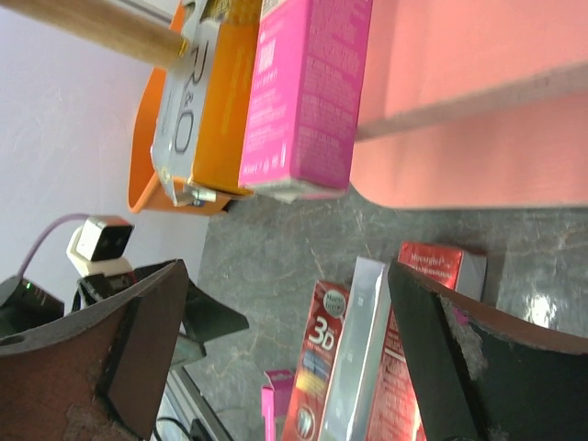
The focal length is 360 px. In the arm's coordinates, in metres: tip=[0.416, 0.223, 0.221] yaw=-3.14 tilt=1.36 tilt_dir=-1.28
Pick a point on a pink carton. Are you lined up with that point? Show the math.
Pink carton: pixel (313, 40)
Going straight down, the gripper lands at: (508, 303)
Error right in the picture ~ 0.044 m, after correcting for the viewing angle (in raw pixels, the point is left of the landing spot)
Error up in the picture ~ 0.075 m
Picture right, in the arm's axes = (cos(yaw), sin(yaw)) = (cos(-3.14), sin(-3.14)) = (-1.000, -0.002)
Picture up, in the arm's axes = (-sin(yaw), cos(yaw)) = (0.002, -1.000)
Move = error right * picture right + error up * picture up = 0.044 * (-1.000, -0.002) + 0.075 * (0.002, -1.000) = (-0.044, -0.075) m
Goal = tip + move = (0.416, 0.223) + (-0.044, -0.075) = (0.372, 0.148) m
Distance to move = sqrt((-0.044)**2 + (-0.075)**2) = 0.087 m
Lined up (within 0.02 m)? 0.087 >= 0.02, so no
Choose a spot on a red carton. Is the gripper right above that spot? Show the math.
Red carton: pixel (329, 298)
Going straight down, the gripper lands at: (508, 303)
Error right in the picture ~ -0.158 m
Error up in the picture ~ 0.020 m
Picture right, in the arm's axes = (cos(yaw), sin(yaw)) = (cos(-3.14), sin(-3.14)) = (-1.000, -0.002)
Picture up, in the arm's axes = (-sin(yaw), cos(yaw)) = (0.002, -1.000)
Move = error right * picture right + error up * picture up = -0.158 * (-1.000, -0.002) + 0.020 * (0.002, -1.000) = (0.158, -0.020) m
Goal = tip + move = (0.416, 0.223) + (0.158, -0.020) = (0.574, 0.203) m
Distance to move = sqrt(0.158**2 + (-0.020)**2) = 0.159 m
Lined up (within 0.02 m)? 0.159 >= 0.02, so no
